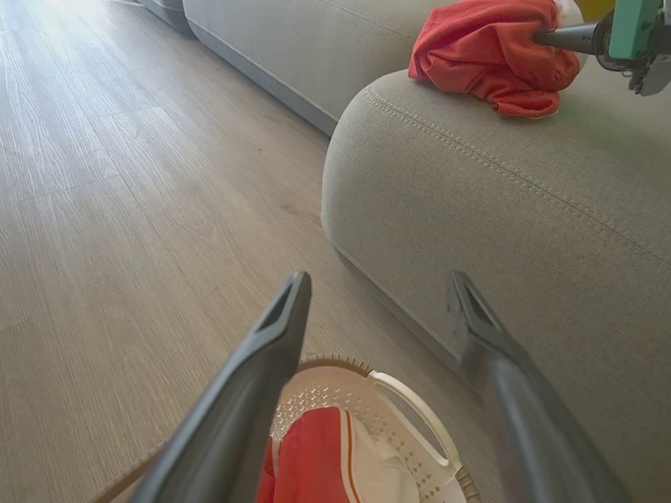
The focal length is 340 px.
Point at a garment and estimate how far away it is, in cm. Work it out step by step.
Position in the image: (478, 56)
Endpoints: (412, 58), (576, 58)
Apparent size = 576 − 412 = 164 px
True size ≈ 16.1 cm
Depth = focal length × true size / apparent size = 340 × 16.1 / 164 = 33.4 cm
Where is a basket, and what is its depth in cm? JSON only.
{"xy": [335, 381], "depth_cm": 36.0}
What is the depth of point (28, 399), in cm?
40.3
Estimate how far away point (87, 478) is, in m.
0.359
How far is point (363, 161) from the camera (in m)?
0.406
